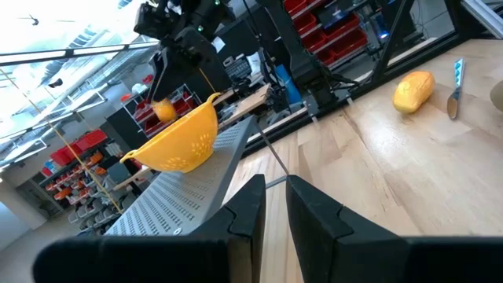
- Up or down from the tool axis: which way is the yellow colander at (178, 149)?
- You'd move down.
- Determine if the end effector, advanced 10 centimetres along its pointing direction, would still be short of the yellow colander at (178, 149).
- yes
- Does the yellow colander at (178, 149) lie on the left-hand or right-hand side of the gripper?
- I'd say left.
